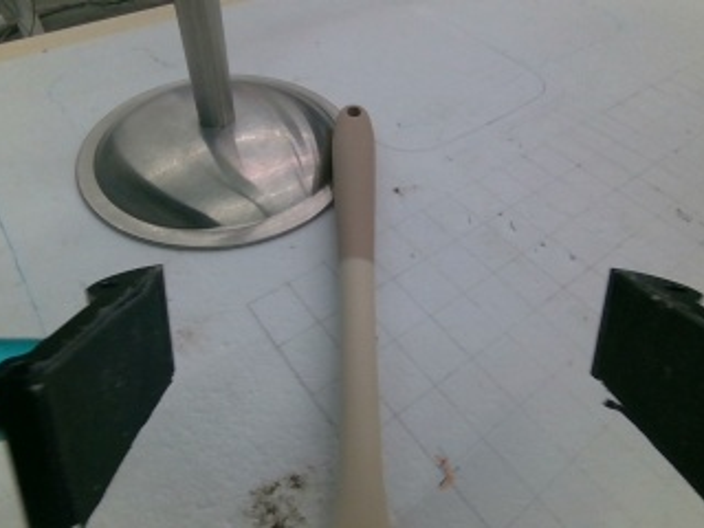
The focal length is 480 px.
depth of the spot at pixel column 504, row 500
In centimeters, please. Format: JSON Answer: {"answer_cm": 16}
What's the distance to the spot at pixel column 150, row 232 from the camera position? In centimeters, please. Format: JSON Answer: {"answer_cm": 22}
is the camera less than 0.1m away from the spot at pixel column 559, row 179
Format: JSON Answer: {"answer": false}
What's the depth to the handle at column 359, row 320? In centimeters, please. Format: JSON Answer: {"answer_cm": 19}
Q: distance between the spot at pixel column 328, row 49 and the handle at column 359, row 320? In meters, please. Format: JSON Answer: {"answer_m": 0.23}
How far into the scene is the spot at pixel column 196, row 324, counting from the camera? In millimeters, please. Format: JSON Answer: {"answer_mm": 190}
